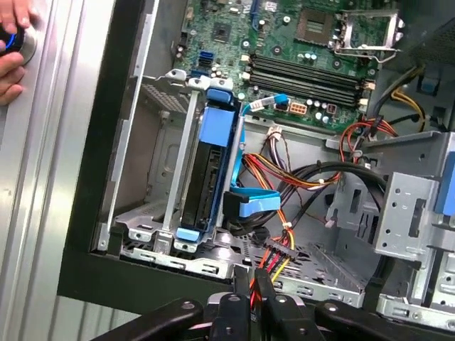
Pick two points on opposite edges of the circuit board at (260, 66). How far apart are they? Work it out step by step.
Physical span ≈ 25.0 cm
Opposite edges: (174, 66), (377, 66)
Span in pixels = 377 - 174 = 203 px
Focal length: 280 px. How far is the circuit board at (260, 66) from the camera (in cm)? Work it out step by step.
Distance = focal length * physical span / span in pixels = 280 * 25.0 / 203 = 34.5 cm
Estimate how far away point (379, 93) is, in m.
0.353
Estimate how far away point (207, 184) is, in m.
0.215
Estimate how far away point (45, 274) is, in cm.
37.8
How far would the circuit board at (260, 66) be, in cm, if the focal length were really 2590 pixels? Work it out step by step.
Distance = focal length * physical span / span in pixels = 2590 * 25.0 / 203 = 319.0 cm
